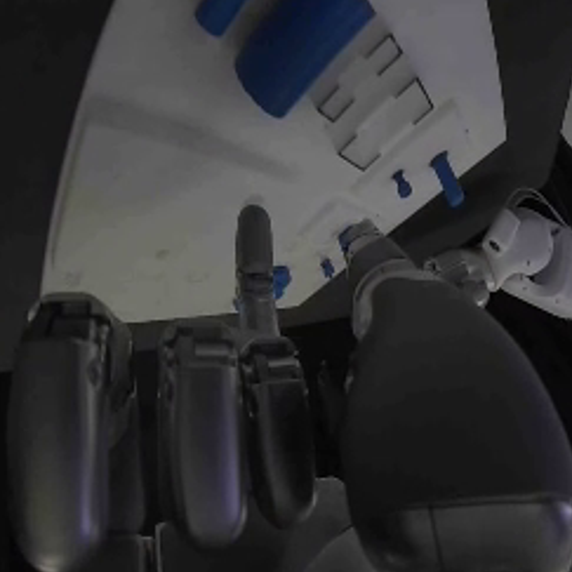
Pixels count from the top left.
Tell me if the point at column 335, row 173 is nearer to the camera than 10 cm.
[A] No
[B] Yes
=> A
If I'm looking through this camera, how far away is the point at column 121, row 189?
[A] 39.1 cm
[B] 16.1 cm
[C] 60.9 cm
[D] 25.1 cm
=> B
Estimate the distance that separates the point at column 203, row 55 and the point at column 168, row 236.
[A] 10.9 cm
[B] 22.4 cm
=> A
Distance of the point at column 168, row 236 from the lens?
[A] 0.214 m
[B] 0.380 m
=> A
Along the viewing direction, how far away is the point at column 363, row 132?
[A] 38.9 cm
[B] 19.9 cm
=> B
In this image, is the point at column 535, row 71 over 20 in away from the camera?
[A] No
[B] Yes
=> A
